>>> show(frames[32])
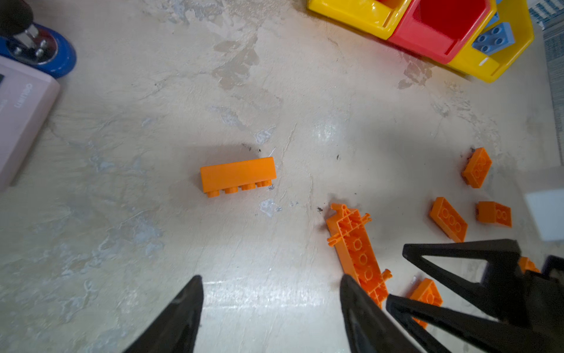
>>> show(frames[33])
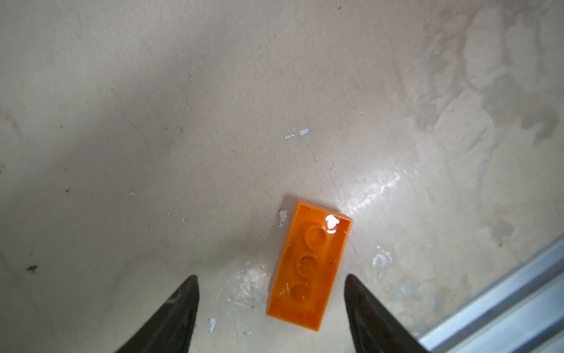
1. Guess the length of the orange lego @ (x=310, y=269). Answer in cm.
6.4 centimetres
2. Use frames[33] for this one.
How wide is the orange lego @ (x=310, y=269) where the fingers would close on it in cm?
3.2 centimetres
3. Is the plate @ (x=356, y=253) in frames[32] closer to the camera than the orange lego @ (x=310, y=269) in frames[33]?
nope
